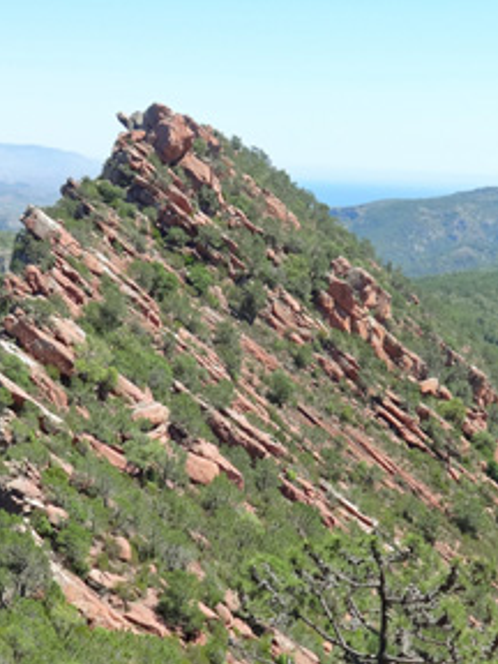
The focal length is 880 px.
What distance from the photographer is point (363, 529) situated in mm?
43748

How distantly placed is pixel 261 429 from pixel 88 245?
15.3 m

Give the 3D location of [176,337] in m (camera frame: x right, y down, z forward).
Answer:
(-4.11, 0.45, 49.73)

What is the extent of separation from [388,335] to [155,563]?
39.4m

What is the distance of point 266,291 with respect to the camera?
61848mm

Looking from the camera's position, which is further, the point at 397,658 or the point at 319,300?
the point at 319,300

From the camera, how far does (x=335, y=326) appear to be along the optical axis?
64.7m

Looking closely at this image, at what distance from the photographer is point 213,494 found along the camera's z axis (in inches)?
1483

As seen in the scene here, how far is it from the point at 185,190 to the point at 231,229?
434 centimetres

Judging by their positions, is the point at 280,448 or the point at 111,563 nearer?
the point at 111,563

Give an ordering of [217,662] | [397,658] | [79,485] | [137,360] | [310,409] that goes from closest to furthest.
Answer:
[397,658] → [217,662] → [79,485] → [137,360] → [310,409]

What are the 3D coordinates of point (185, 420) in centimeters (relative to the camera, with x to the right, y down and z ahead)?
(-311, 439, 4254)

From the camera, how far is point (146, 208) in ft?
206

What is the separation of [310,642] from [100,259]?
94.6ft

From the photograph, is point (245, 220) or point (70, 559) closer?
point (70, 559)

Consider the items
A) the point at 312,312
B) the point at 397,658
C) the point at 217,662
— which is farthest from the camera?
the point at 312,312

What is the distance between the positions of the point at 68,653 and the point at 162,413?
63.9ft

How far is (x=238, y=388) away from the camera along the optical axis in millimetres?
50474

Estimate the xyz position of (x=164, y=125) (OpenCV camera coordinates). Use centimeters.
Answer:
(-642, -1525, 6916)

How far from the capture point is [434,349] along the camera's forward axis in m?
71.0

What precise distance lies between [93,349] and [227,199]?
29755 millimetres

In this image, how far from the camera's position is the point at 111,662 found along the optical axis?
75.0ft

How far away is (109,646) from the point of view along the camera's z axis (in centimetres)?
2368
